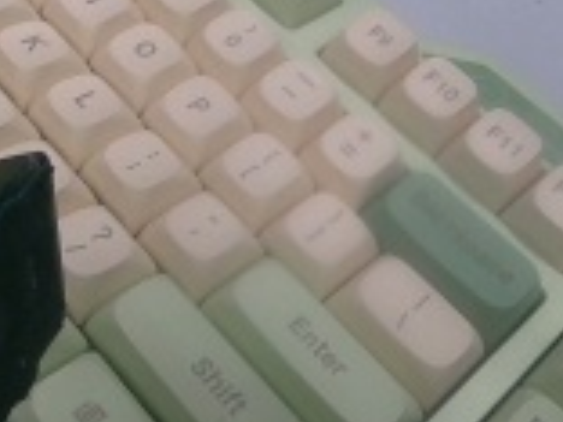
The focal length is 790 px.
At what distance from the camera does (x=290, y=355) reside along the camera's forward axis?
0.137 meters

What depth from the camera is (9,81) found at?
0.534 feet

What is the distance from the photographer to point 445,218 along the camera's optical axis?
0.157 meters

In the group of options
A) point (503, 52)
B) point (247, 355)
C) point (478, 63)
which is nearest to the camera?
point (247, 355)

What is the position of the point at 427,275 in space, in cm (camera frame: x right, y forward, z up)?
(2.9, 15.5, -1.3)

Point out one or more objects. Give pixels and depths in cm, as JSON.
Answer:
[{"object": "Shift key", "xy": [229, 394], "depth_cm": 13.1}, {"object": "Enter key", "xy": [315, 348], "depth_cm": 13.9}]

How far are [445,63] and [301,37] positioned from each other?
0.035m

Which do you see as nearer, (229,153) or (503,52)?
(229,153)

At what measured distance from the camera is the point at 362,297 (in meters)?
0.147

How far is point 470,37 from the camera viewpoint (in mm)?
255

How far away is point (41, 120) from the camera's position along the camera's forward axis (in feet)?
0.521

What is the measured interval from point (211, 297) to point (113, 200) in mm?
27

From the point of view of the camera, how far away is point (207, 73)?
0.572 feet

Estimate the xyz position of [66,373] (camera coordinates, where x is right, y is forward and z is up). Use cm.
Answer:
(-3.4, 12.8, -2.6)

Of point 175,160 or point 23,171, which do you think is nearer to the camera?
point 23,171

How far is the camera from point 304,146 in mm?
167

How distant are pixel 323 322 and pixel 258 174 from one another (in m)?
0.034

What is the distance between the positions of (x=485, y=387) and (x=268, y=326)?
0.140ft
